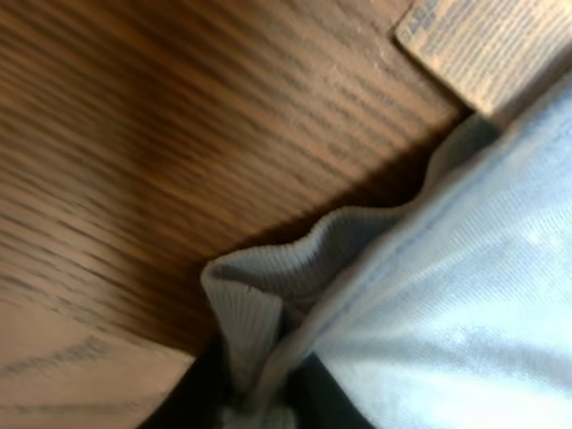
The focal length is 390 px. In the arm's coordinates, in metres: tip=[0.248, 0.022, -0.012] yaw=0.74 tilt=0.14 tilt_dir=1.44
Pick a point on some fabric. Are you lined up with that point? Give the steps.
Fabric: pixel (457, 297)
Spot straight below the gripper: (257, 352)
Offset right in the image: about 0.049 m
Offset up in the image: about 0.014 m
Image right, in the arm's axes = (cos(yaw), sin(yaw)) = (cos(0.74), sin(0.74)) = (0.738, 0.674)
Image up, in the arm's axes = (-sin(yaw), cos(yaw)) = (-0.674, 0.738)
Move = offset right * image right + offset up * image up = 0.049 * (0.738, 0.674) + 0.014 * (-0.674, 0.738) = (0.027, 0.043) m
Target = tip + move = (0.248, 0.022) + (0.027, 0.043) = (0.275, 0.065) m
Length of the move = sqrt(0.027^2 + 0.043^2) = 0.051 m
Lined up (within 0.02 m)? 0.051 >= 0.02, so no
